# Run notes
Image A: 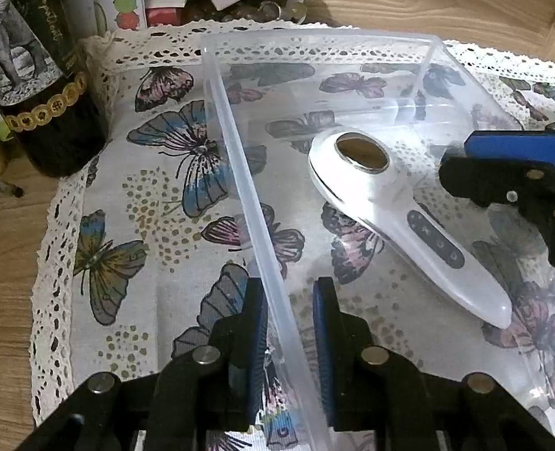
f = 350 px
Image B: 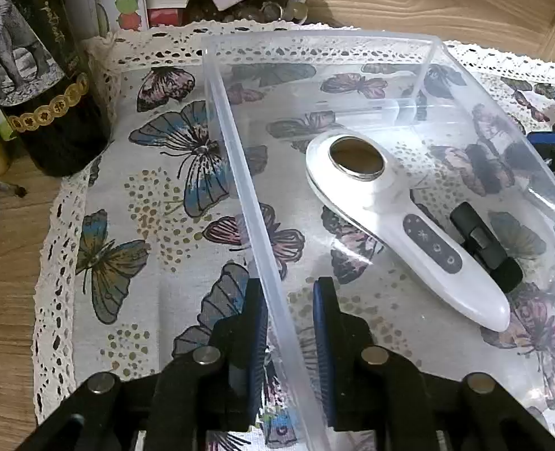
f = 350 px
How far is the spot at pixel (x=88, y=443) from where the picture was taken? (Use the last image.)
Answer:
5.0 cm
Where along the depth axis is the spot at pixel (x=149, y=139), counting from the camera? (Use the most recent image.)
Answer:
22.7 cm
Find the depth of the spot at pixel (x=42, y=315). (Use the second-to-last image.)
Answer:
15.6 cm
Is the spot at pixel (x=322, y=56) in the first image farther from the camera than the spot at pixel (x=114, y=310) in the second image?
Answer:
yes
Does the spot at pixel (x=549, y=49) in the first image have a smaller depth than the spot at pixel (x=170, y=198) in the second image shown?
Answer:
no
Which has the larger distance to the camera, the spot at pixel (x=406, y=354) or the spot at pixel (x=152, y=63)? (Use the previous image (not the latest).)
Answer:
the spot at pixel (x=152, y=63)
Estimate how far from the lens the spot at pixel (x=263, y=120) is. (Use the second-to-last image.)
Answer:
23.0 cm
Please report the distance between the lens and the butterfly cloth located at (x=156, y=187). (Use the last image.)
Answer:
20.8 cm
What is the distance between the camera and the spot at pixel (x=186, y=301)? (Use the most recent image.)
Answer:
17.1 cm
